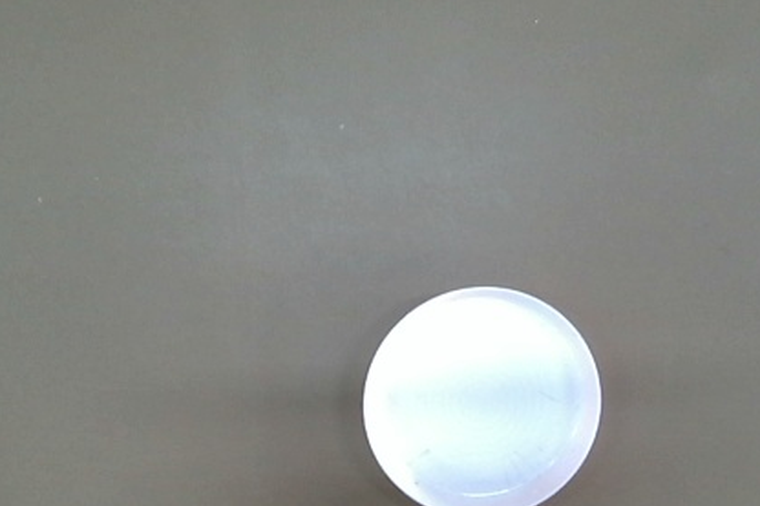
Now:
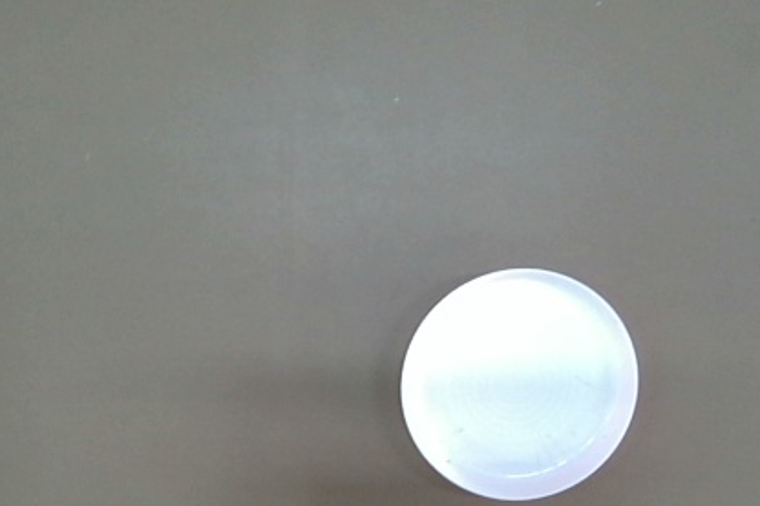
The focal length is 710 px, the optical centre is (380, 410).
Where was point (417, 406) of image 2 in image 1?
[381, 431]
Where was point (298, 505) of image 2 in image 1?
out of view
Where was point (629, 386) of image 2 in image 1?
[592, 399]
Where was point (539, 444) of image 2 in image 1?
[507, 461]
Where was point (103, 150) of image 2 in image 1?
[55, 192]
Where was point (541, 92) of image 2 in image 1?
[485, 111]
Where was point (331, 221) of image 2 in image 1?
[285, 250]
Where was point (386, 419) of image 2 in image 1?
[352, 443]
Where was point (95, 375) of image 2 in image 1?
[61, 414]
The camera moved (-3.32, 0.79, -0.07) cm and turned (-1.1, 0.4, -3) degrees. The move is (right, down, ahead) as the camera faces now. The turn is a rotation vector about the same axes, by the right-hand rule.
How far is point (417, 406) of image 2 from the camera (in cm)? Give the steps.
Match in image 1: (381, 431)
Lens distortion: small
With the camera's turn undone = (381, 431) rotated by (1.1, -0.4, 3) degrees = (375, 417)
Shift in x = 375 − 417 = -42 px
Pixels from centre = 375 − 380 = -5 px
Depth = (focal length × move right − pixels from centre × move ahead) / shift = (710 × (-3.32) − (-5) × (-0.07)) / (-42) = (-2357.2 − 0.35) / (-42) = -2357.55 / (-42) = 56.1 cm
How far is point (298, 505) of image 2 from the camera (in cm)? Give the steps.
Match in image 1: out of view, so can't triangulate
Depth by eye ≈ 60.0 cm
